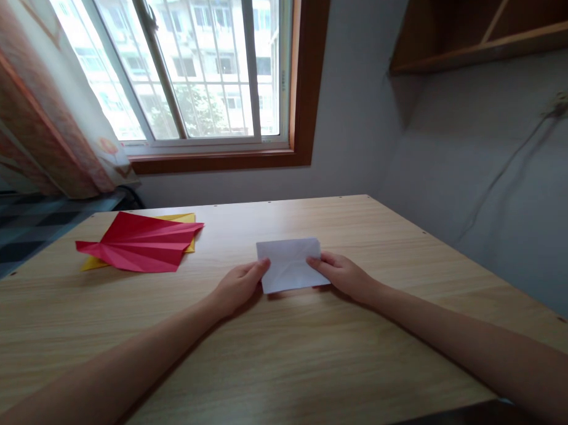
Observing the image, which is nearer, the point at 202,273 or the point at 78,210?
the point at 202,273

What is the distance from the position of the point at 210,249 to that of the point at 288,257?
207 mm

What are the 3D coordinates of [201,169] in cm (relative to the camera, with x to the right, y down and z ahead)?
(-45.3, -31.7, 107.6)

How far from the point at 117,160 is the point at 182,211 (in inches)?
23.75

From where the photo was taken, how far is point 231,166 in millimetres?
1103

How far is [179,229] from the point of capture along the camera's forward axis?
0.480 m

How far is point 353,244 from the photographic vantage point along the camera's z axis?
17.19 inches

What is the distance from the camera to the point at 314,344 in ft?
0.840

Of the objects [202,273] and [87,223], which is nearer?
[202,273]

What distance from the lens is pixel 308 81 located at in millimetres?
874

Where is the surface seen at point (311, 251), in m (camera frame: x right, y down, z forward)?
(0.045, 0.086, 0.330)

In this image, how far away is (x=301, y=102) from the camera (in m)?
0.924

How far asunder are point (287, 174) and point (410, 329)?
1061 millimetres

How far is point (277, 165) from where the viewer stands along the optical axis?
1.144m

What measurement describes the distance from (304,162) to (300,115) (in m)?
0.305

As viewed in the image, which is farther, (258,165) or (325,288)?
(258,165)

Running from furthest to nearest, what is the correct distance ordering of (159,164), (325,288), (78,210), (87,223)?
1. (159,164)
2. (78,210)
3. (87,223)
4. (325,288)

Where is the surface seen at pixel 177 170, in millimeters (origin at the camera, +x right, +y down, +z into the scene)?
(-568, -301, 1033)

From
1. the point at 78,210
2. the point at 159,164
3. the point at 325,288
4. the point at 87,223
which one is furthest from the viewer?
the point at 159,164

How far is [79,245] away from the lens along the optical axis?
1.162ft

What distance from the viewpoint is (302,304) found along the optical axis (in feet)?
1.017

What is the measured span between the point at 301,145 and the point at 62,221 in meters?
1.112

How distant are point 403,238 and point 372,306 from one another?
25.8 cm
